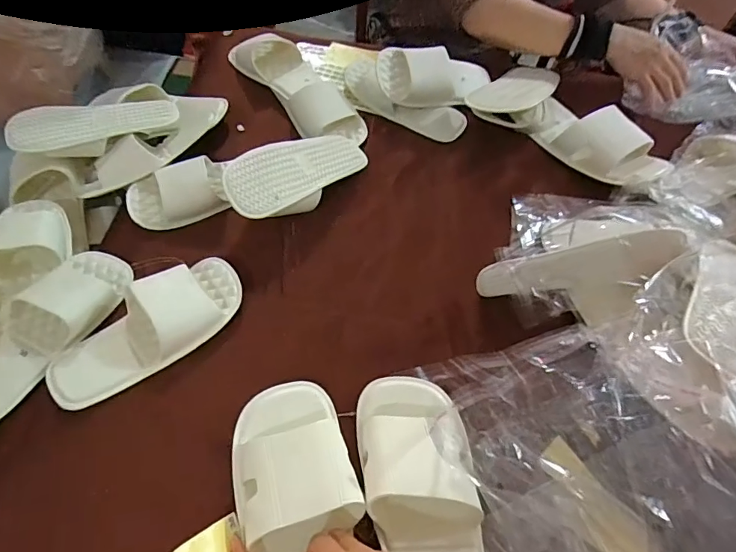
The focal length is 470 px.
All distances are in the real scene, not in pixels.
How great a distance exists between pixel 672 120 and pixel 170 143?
0.81 metres

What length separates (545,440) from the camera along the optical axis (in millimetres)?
506

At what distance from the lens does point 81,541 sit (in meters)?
0.45

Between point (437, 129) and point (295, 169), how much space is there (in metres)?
0.26

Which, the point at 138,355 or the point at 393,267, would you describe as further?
the point at 393,267

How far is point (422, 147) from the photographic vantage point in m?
0.76

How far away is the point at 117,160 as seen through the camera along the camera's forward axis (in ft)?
2.09

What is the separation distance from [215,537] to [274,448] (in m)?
0.09

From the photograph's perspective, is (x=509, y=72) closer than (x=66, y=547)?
No

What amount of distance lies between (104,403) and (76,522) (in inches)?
4.62

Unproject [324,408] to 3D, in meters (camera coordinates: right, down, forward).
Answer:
(-0.049, 0.147, 0.520)

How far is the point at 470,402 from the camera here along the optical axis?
522 mm

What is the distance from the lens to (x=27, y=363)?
1.653 feet

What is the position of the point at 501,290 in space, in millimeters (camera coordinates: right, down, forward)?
(154, 17, 565)

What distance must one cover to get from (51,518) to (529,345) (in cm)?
53.0

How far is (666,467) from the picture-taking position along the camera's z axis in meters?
0.47

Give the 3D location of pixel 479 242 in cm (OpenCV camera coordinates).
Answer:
(15.4, -4.7, 67.7)

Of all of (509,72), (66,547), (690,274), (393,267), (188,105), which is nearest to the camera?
(66,547)

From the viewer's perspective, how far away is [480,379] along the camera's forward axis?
53.4 cm

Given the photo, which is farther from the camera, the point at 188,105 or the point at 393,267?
the point at 188,105

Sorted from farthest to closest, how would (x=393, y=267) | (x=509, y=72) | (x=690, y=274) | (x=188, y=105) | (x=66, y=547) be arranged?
1. (x=509, y=72)
2. (x=188, y=105)
3. (x=393, y=267)
4. (x=690, y=274)
5. (x=66, y=547)

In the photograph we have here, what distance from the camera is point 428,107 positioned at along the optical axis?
2.524 ft

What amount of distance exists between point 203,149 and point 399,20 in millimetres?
611
